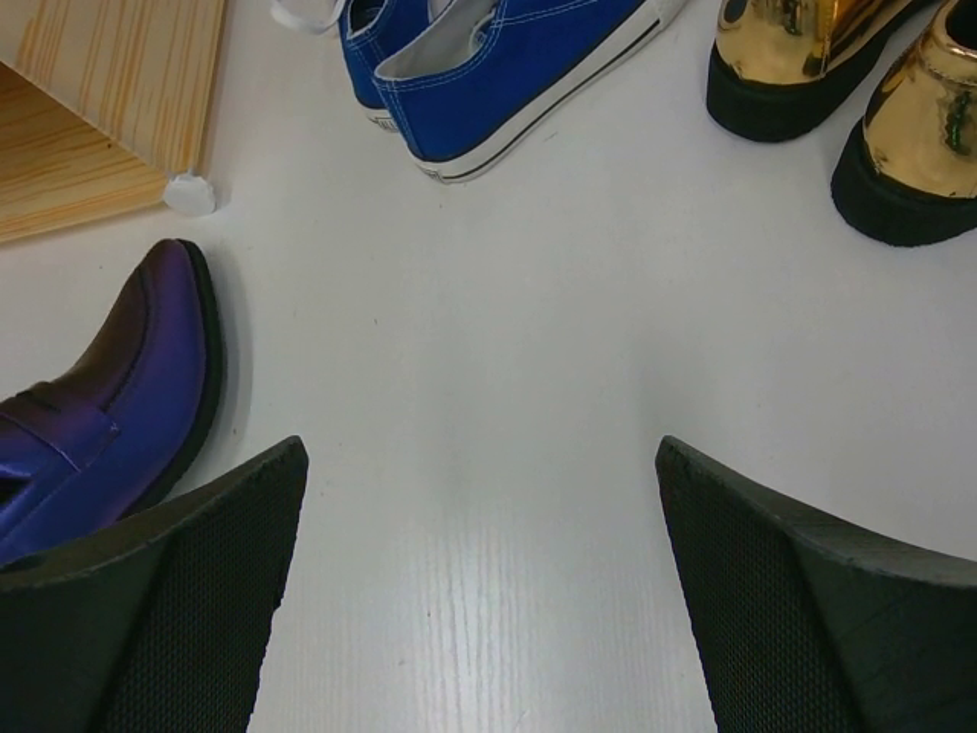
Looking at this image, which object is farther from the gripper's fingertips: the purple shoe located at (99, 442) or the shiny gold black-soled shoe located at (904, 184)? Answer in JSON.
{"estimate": "purple shoe"}

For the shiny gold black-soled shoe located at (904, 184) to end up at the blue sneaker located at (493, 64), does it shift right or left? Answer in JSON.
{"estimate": "left"}

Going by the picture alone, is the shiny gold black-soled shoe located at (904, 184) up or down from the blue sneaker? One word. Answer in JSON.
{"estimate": "down"}

